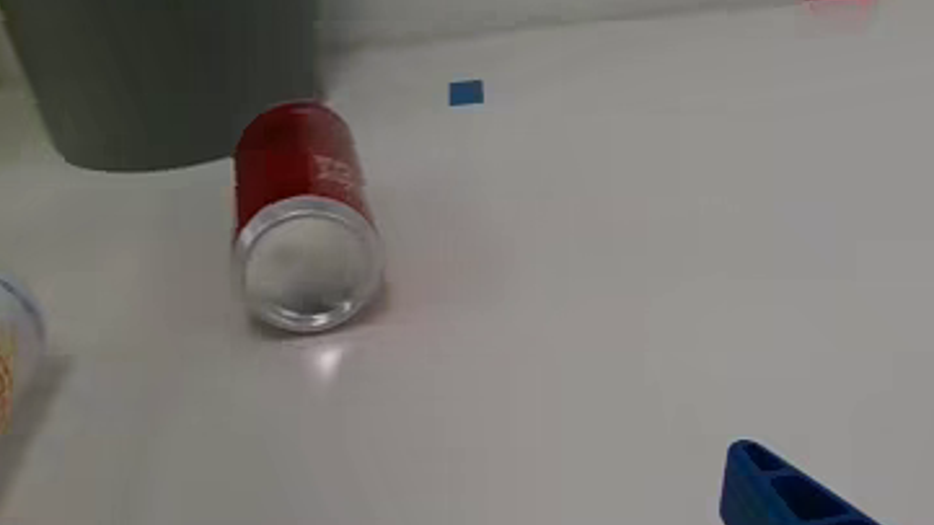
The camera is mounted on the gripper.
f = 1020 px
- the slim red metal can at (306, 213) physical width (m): 0.05
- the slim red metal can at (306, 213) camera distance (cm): 34
